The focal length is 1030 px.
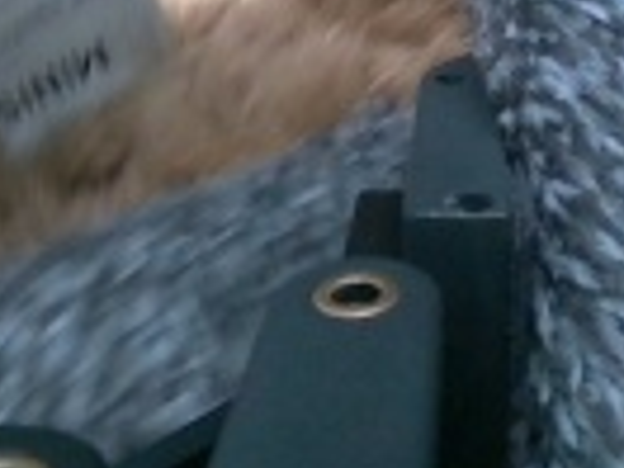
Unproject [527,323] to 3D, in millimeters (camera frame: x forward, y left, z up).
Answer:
(87, -18, -8)

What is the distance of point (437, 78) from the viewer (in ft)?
0.350

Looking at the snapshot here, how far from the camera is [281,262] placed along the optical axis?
11.9 cm

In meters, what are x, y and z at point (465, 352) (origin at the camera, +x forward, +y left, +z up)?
(0.085, -0.013, -0.010)

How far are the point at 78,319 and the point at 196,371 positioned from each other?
14mm

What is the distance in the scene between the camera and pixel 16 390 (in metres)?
0.110

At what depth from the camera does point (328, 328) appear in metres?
0.074

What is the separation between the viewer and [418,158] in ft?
0.295

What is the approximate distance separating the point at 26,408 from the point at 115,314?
13 millimetres

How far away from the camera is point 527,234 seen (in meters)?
0.088

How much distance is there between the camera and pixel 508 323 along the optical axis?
0.278 feet

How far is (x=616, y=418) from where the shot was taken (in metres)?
0.080

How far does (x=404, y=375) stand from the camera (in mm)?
69

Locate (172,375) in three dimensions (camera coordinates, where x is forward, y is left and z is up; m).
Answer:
(0.109, 0.013, -0.014)
